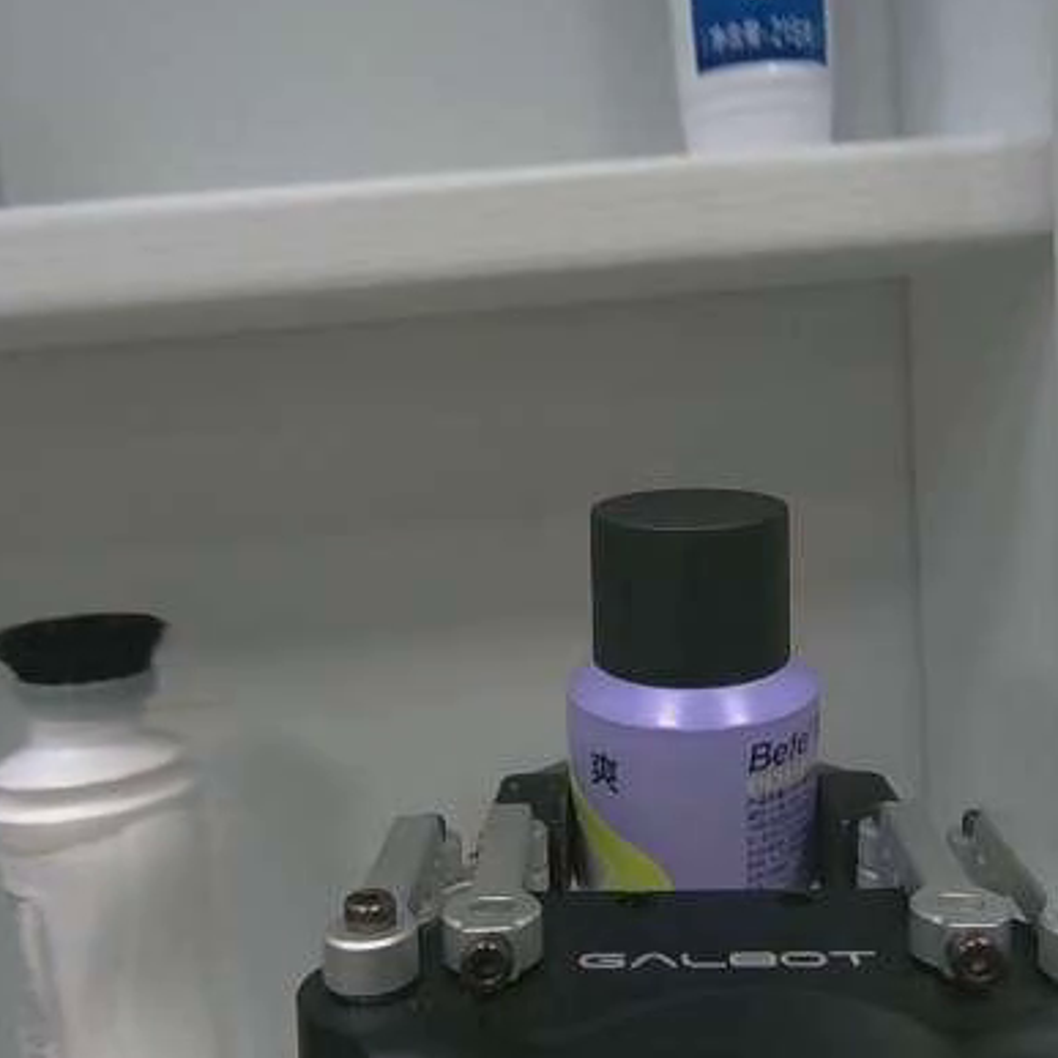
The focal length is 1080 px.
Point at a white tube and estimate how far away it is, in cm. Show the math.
Pixel: (744, 9)
Edge pixels: (675, 17), (828, 11)
Apparent size = √((828 − 675)² + (17 − 11)²) = 153 px
Actual size ≈ 3.2 cm
Distance = focal length × actual size / apparent size = 1080 × 3.2 / 153 = 22.6 cm
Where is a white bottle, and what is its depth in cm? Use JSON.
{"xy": [91, 933], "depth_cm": 20.6}
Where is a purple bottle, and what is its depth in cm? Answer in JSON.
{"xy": [695, 764], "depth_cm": 17.7}
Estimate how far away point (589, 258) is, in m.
0.185
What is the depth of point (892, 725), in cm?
30.0
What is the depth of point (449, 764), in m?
0.296
